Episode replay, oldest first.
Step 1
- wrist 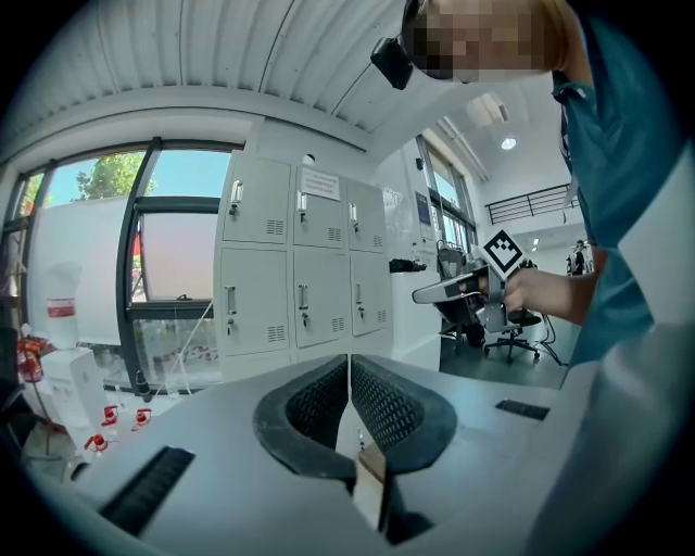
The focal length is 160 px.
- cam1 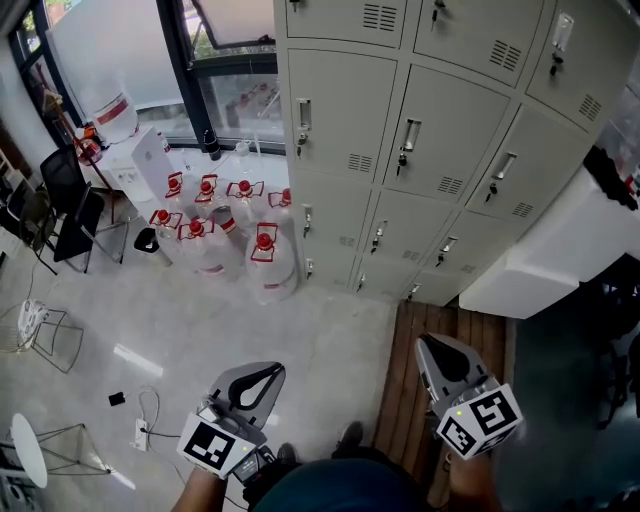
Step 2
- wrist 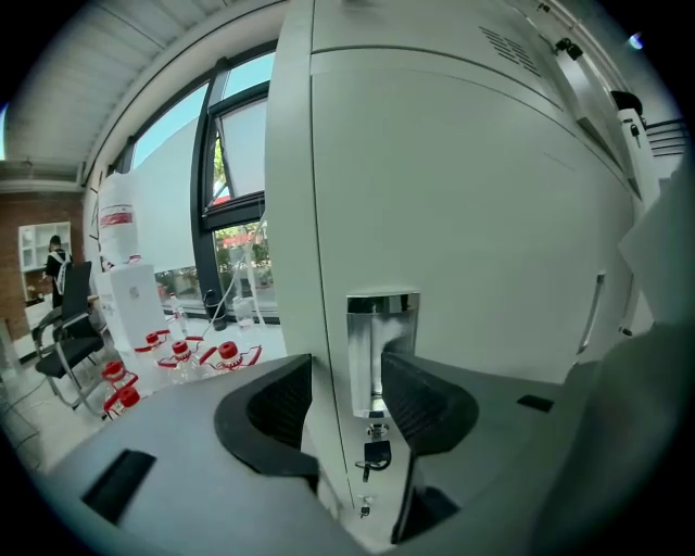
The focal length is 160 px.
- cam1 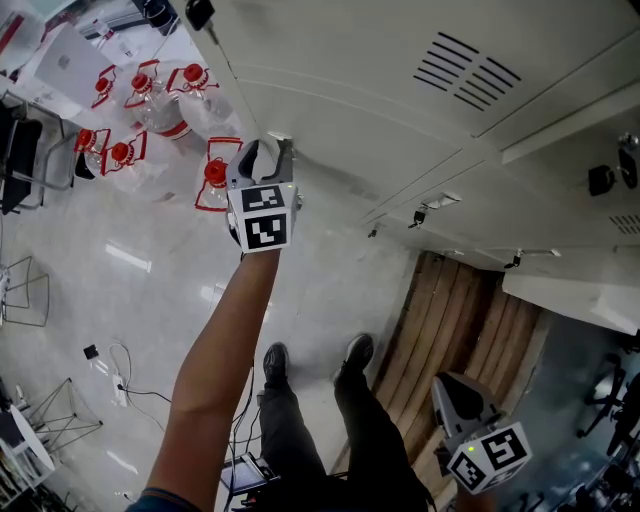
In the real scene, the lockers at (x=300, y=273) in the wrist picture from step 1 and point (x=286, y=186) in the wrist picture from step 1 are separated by 431 mm, point to point.
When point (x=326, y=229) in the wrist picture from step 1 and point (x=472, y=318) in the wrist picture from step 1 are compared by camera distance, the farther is point (x=326, y=229) in the wrist picture from step 1.
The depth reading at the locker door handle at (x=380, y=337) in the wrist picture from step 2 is 98 mm.
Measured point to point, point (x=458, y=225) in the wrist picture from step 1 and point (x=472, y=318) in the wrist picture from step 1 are 4411 mm apart.
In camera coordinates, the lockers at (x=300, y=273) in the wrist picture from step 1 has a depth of 723 mm.
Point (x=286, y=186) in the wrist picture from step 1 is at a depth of 710 mm.
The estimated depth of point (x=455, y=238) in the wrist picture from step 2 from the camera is 89 mm.
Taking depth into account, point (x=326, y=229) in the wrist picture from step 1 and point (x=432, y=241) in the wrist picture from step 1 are 1916 mm apart.
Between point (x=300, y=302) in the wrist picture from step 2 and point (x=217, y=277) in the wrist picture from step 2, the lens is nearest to point (x=300, y=302) in the wrist picture from step 2.
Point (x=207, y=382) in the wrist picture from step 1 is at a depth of 1017 mm.
